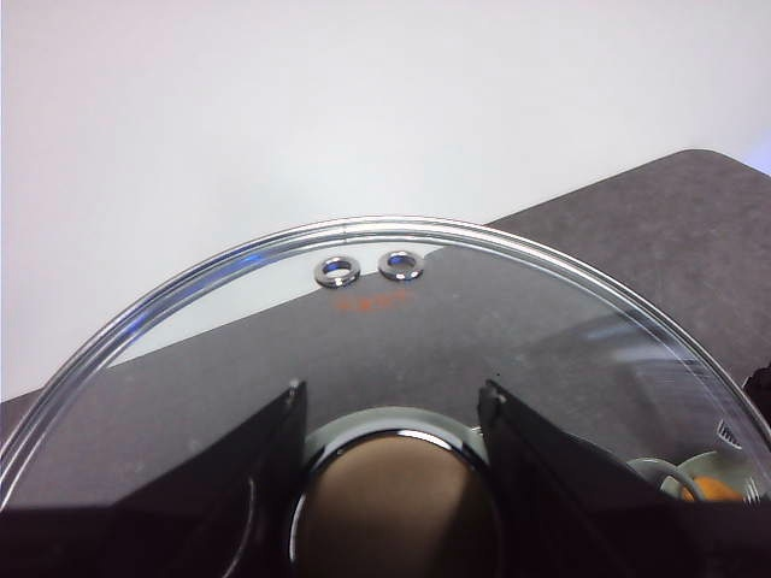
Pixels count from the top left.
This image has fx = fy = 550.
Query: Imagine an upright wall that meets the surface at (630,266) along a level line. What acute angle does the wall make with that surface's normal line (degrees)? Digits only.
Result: 0
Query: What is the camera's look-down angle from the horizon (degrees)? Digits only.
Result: 39
